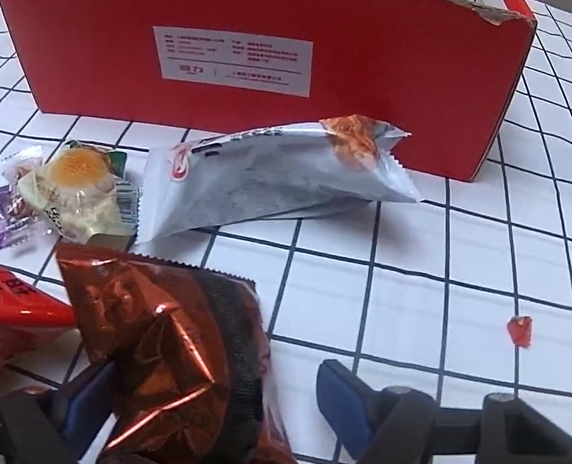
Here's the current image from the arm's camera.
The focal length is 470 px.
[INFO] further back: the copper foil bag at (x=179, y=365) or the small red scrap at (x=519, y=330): small red scrap
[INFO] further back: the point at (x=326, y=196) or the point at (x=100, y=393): point at (x=326, y=196)
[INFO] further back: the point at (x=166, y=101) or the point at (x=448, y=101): point at (x=166, y=101)
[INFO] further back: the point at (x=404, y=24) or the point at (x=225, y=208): point at (x=225, y=208)
